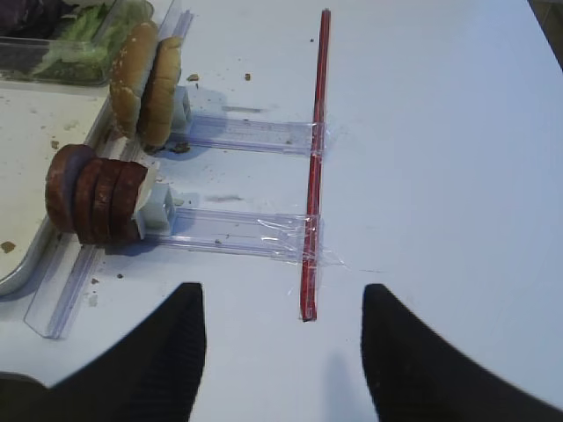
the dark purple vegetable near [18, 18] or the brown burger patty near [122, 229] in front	The brown burger patty.
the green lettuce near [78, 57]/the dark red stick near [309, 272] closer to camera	The dark red stick.
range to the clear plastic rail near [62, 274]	312 mm.
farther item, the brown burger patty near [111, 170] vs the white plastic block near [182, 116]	The white plastic block.
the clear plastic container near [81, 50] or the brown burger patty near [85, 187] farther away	The clear plastic container.
